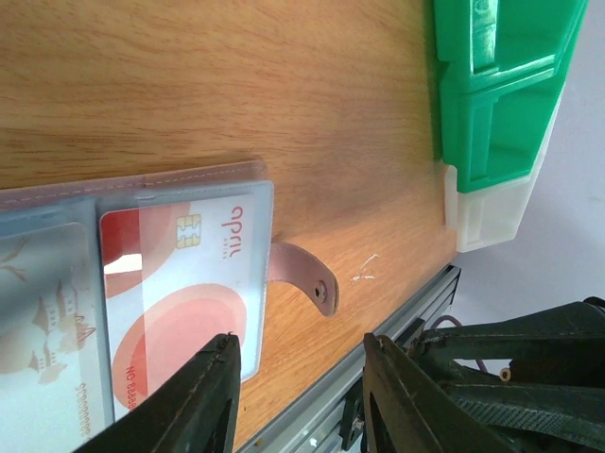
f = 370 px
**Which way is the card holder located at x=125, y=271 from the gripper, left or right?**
Left.

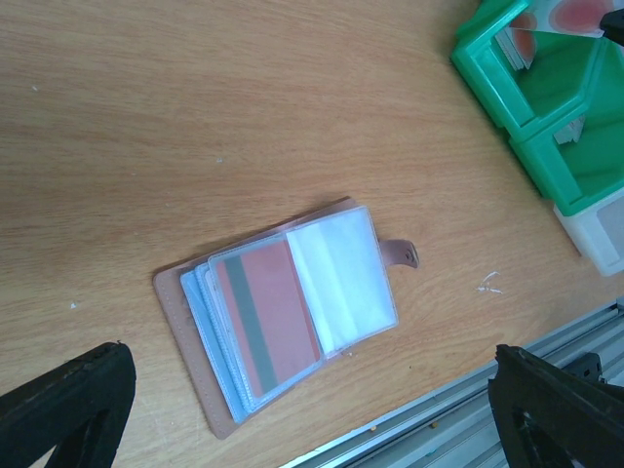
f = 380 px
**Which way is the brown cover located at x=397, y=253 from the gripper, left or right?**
Right.

